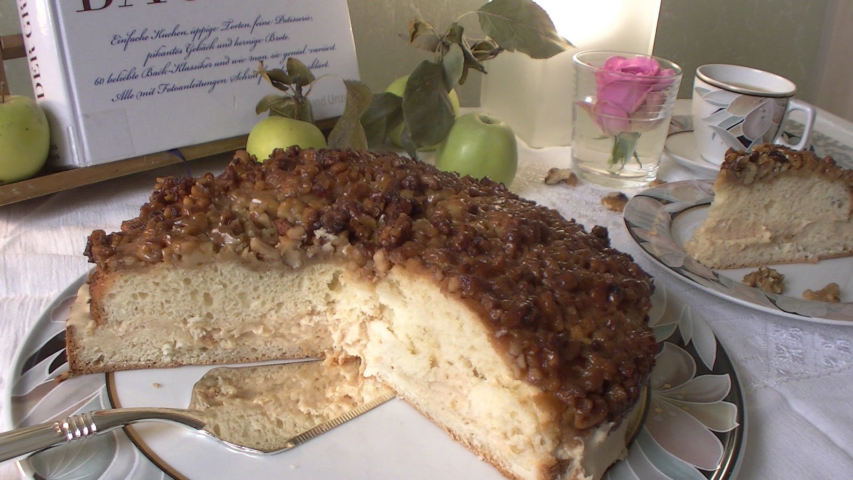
**The green apple seen at column 282, row 136 — how long is it?
[A] 56 millimetres
[B] 122 millimetres**
A

**How wide do my fingers need to spread to hold the pink rose seen at column 628, row 93?
[A] 38 millimetres
[B] 66 millimetres**
B

**What would a ruler say the white teacup seen at column 743, row 109 is, lengthwise?
[A] 33 millimetres
[B] 19 millimetres
[C] 56 millimetres
[D] 95 millimetres**
D

**Give the depth of the white teacup seen at column 743, row 109 relative to the camera.
[A] 665 millimetres
[B] 352 millimetres**
A

**How far from the camera would you say the saucer seen at column 689, row 154 is?
[A] 714 millimetres
[B] 265 millimetres
[C] 435 millimetres
[D] 1173 millimetres**
A

**What distance separates the pink rose seen at column 628, row 93 from the camera?
[A] 1723 millimetres
[B] 1054 millimetres
[C] 645 millimetres**
C

